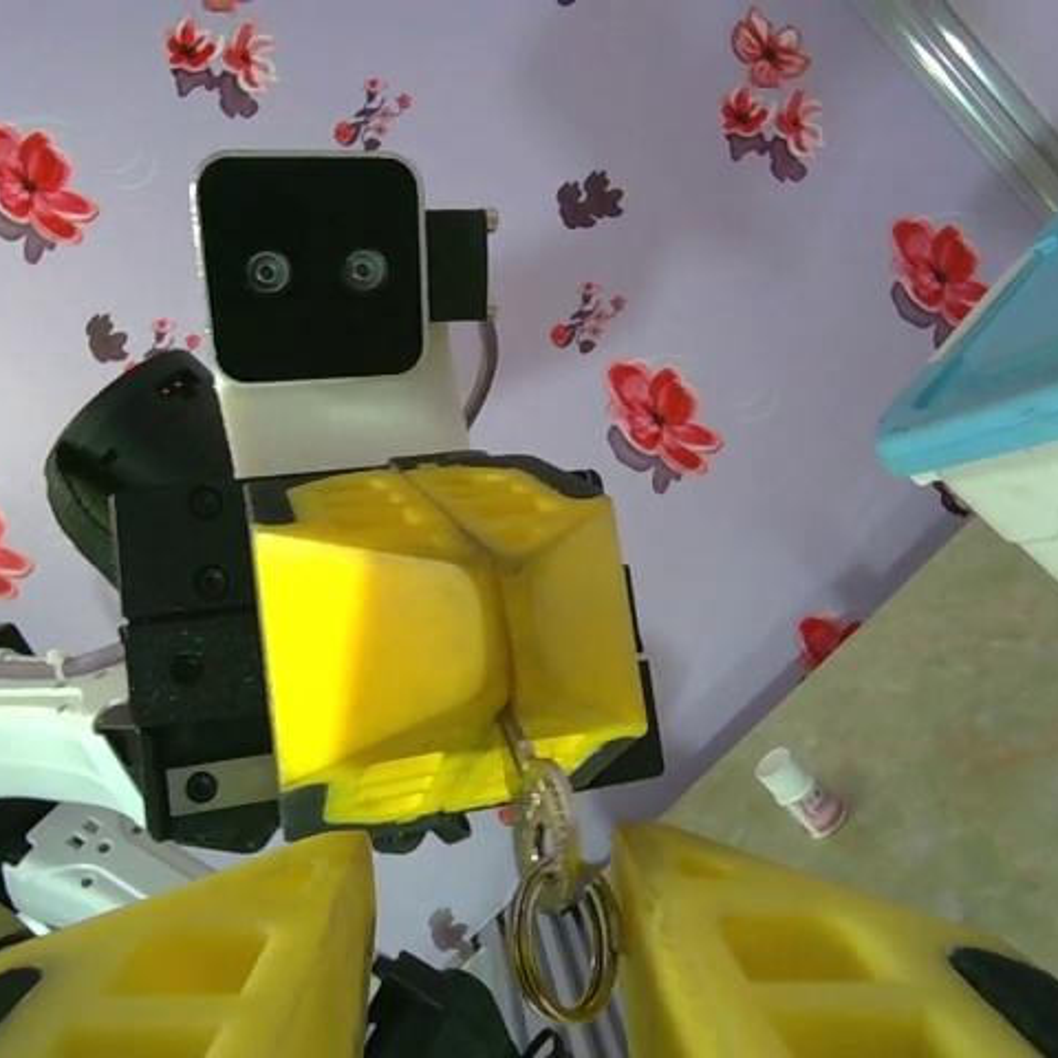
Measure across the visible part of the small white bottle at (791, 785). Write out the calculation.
Actual size ~ 5.9 cm
Endpoints: (763, 757), (836, 830)
Size in the image = sqrt((836 - 763)**2 + (830 - 757)**2) = 103 px
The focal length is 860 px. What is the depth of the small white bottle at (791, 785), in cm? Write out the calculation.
Distance = focal length * actual size / size in the image = 860 * 5.9 / 103 = 49.3 cm
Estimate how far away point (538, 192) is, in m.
0.728
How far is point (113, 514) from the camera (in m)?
0.156
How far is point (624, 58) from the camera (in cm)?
72.6
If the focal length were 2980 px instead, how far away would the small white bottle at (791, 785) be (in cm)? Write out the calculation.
Distance = focal length * actual size / size in the image = 2980 * 5.9 / 103 = 170.7 cm
